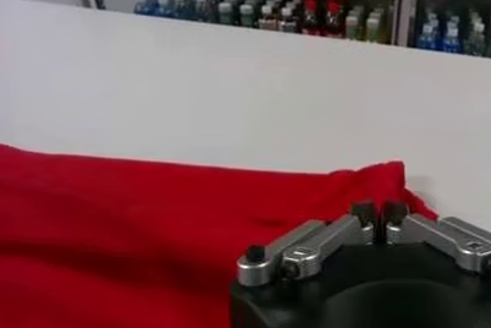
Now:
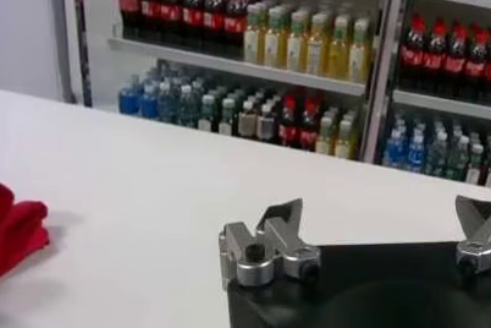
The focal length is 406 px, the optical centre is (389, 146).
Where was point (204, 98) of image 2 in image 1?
[221, 6]
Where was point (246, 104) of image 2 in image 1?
[264, 9]
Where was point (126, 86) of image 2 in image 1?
[140, 0]
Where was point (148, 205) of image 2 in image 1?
[150, 102]
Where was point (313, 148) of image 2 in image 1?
hidden
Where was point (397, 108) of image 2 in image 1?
[428, 0]
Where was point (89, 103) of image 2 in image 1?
hidden
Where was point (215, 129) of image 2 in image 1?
hidden
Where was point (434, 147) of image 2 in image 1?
[470, 41]
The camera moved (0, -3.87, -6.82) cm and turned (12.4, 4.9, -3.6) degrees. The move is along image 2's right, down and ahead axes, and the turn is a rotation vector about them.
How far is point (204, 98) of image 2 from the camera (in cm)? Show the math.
In image 1: (221, 6)
Lens distortion: small
Corrected for the turn = (221, 6) rotated by (-12.4, -4.9, 3.6) degrees = (195, 84)
Shift in y = 84 - 98 = -14 px
Pixels from centre = 84 - 146 = -62 px
Depth = (focal length · move down - pixels from centre · move ahead) / shift = (406 · (-3.87) - (-62) · (-6.82)) / (-14) = (-1571.22 - 422.84) / (-14) = -1994.06 / (-14) = 142.4 cm
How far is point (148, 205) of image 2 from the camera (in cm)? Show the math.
In image 1: (150, 102)
Lens distortion: small
Corrected for the turn = (150, 102) rotated by (-12.4, -4.9, 3.6) degrees = (102, 173)
Shift in x = 102 - 148 = -46 px
Pixels from centre = 102 - 389 = -287 px
Depth = (focal length · move right - pixels from centre · move ahead) / shift = (406 · 0 - (-287) · (-6.82)) / (-46) = (0 - 1957.34) / (-46) = -1957.34 / (-46) = 42.6 cm
